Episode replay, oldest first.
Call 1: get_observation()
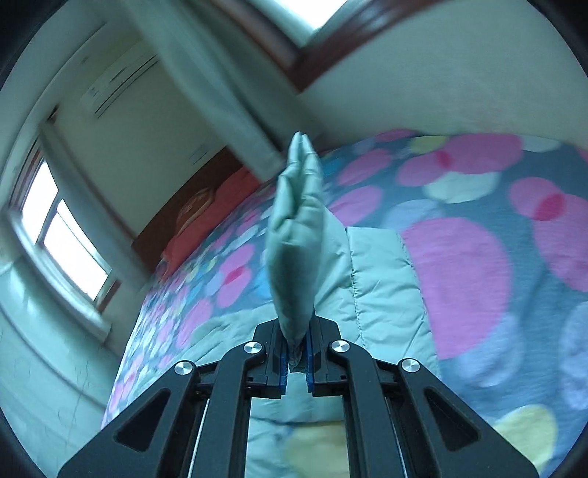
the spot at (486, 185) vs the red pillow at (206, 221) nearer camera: the spot at (486, 185)
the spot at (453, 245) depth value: 0.20 metres
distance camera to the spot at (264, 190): 1.13 metres
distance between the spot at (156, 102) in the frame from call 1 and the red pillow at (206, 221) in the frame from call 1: 1.29 metres
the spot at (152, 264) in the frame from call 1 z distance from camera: 1.67 metres
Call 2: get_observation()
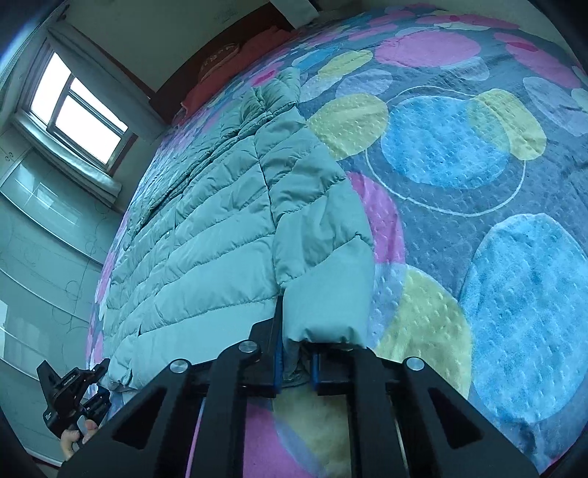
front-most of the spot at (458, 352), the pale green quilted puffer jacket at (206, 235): the spot at (458, 352)
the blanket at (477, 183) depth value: 0.10 metres
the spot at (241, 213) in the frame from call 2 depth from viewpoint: 0.19 metres
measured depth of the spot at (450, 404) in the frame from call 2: 0.04 metres
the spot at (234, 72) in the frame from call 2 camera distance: 1.04 metres
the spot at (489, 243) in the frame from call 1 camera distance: 0.17 metres
